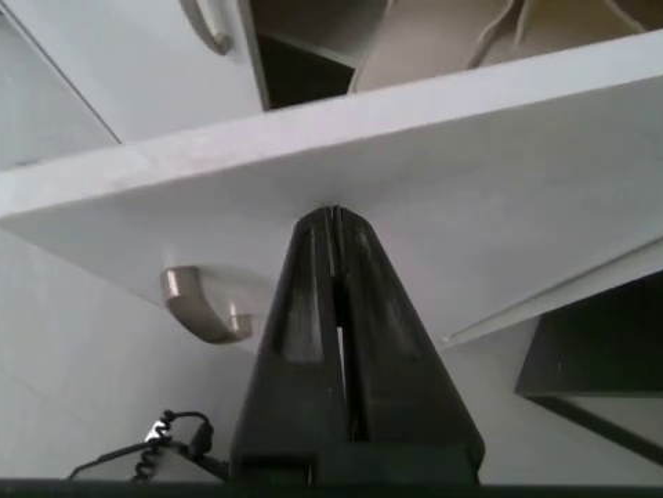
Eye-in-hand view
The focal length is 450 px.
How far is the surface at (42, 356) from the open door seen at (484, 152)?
1.030 meters
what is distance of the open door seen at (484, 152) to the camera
0.149 meters
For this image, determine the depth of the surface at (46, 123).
1.029 meters
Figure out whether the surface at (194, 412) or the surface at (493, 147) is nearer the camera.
the surface at (493, 147)
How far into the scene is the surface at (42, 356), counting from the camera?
0.898 meters
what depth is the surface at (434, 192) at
0.172 meters
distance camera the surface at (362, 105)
0.132 meters
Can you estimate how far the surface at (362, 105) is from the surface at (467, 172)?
0.050 meters
